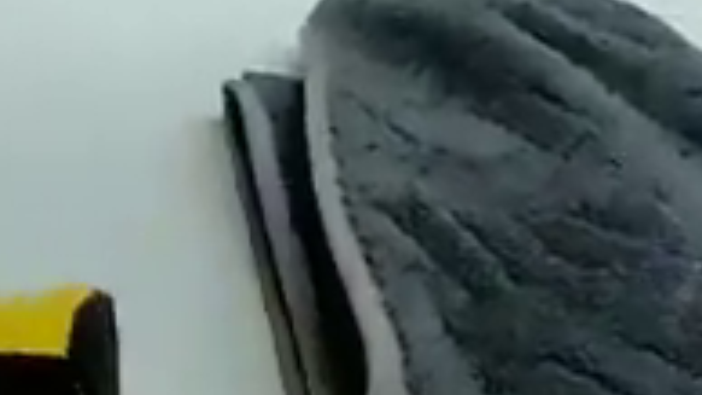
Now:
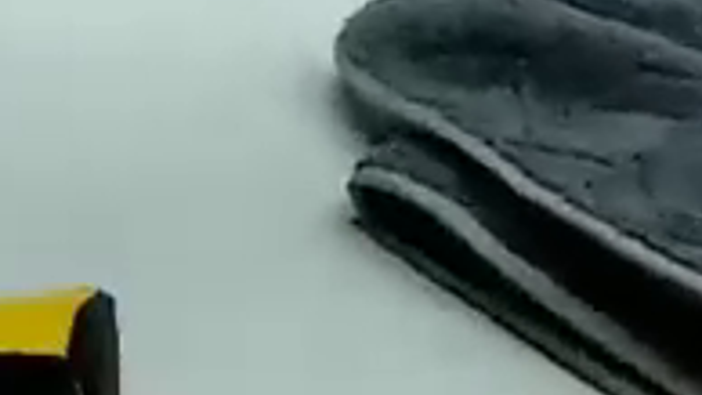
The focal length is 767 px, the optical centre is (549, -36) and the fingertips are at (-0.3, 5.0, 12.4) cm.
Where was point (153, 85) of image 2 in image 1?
[99, 91]
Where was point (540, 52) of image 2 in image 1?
[490, 75]
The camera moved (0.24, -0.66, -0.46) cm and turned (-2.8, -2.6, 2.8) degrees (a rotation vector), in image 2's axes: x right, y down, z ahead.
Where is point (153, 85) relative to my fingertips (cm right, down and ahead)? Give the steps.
In image 1: (99, 91)
Lens distortion: too large to triangulate
Depth ≈ 22.1 cm
Right of the camera ≈ -12.7 cm
Down from the camera ≈ 3.9 cm
From the fingertips = (right, down, depth) - fingertips = (-12.7, 3.9, 22.1) - (-0.3, 5.0, 12.4) = (-12.4, -1.1, 9.7) cm
Would the fingertips close on that exact spot? no
